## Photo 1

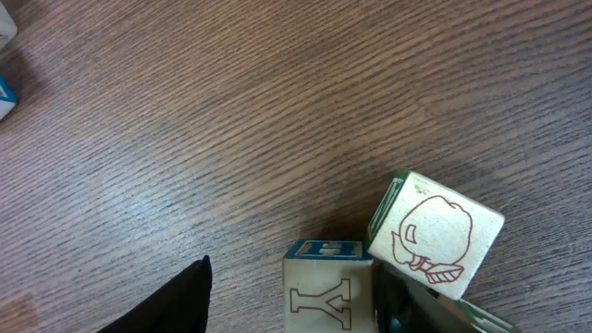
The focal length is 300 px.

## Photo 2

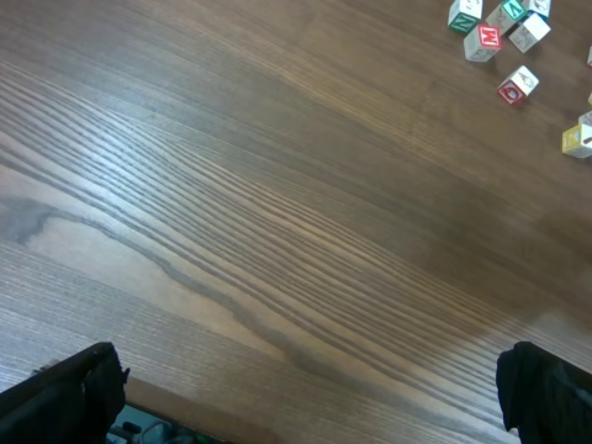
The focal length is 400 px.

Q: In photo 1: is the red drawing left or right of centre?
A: Right.
